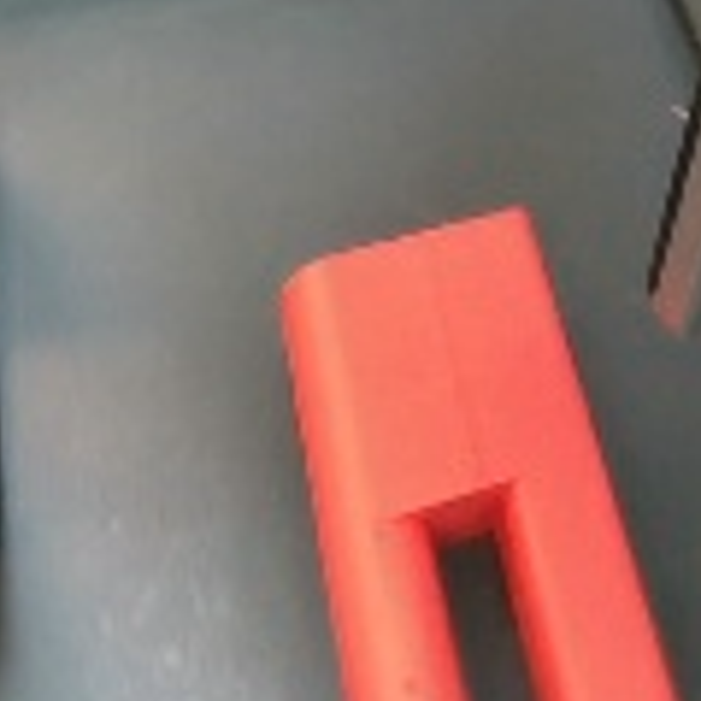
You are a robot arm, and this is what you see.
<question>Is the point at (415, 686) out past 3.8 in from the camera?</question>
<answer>yes</answer>
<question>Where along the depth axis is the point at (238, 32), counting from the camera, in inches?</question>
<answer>10.7 in</answer>
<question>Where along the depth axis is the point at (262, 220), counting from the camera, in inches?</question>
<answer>9.8 in</answer>
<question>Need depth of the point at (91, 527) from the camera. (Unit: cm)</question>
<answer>21.9 cm</answer>
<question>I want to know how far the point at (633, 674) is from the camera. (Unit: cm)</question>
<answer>18.3 cm</answer>
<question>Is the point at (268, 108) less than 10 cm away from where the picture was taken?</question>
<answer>no</answer>
